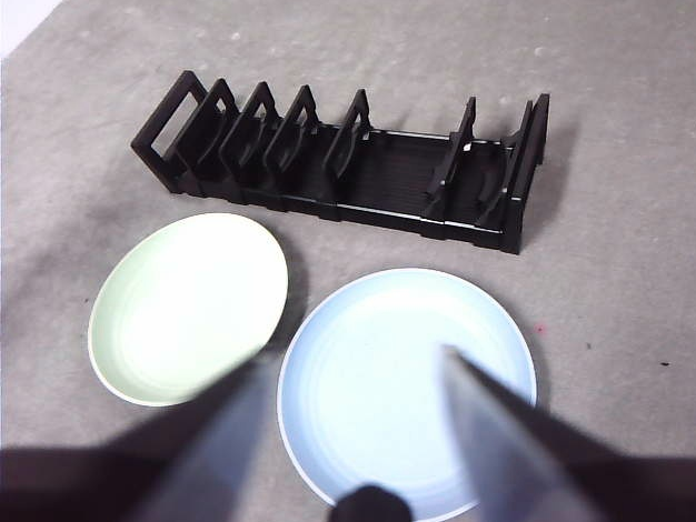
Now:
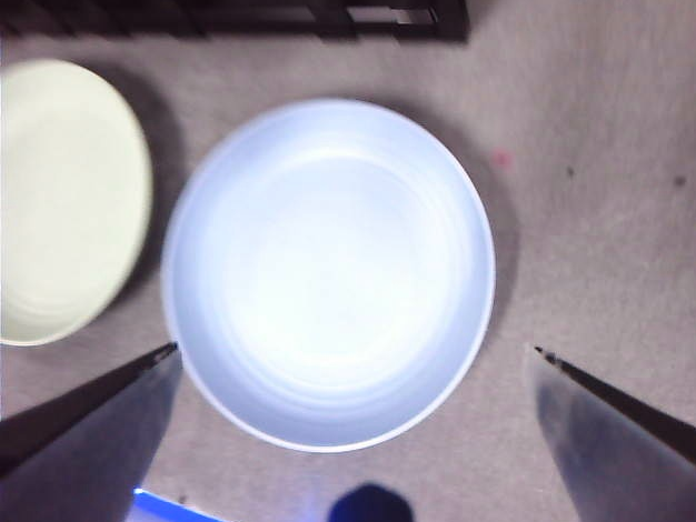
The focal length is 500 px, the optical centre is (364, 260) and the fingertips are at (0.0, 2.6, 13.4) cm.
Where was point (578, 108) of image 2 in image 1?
[594, 305]
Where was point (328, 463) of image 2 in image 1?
out of view
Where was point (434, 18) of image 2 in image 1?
[500, 231]
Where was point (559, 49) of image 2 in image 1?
[581, 268]
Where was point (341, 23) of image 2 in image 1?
[438, 226]
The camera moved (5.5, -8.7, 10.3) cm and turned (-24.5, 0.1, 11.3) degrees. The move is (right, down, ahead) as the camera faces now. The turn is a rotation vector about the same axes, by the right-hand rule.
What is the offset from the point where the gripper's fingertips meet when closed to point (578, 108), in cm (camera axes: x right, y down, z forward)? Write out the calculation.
In image 1: (594, 305)
Lens distortion: small
With the camera's turn undone = (594, 305) rotated by (24.5, -0.1, -11.3) degrees = (593, 34)
Parallax in y = 34 - 108 = -74 px
Pixels from centre = 34 - 260 = -226 px
Depth = (focal length * move down - pixels from centre * move ahead) / parallax = (500 * (-8.7) - (-226) * 10.3) / (-74) = (-4350 - (-2327.8)) / (-74) = -2022.2 / (-74) = 27.3 cm
Right of the camera = (x - centre x) * depth / focal length = (578 - 364) * 27.3 / 500 = 11.7 cm
Down from the camera = (y - centre y) * depth / focal length = (108 - 260) * 27.3 / 500 = -8.3 cm
Offset = (right, down, depth) - fingertips = (11.7, -8.3, 27.3) - (0.0, 2.6, 13.4) = (11.7, -10.9, 13.9) cm
Between the fingers? no
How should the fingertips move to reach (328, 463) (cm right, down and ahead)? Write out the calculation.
In image 1: out of view, so can't triangulate
Depth by eye: about 30.3 cm
Right of the camera = (x - centre x) * depth / focal length = (328 - 364) * 30.3 / 500 = -2.2 cm
Down from the camera = (y - centre y) * depth / focal length = (463 - 260) * 30.3 / 500 = 12.3 cm
Offset = (right, down, depth) - fingertips = (-2.2, 12.3, 30.3) - (0.0, 2.6, 13.4) = (-2.2, 9.7, 16.9) cm
Between the fingers? no
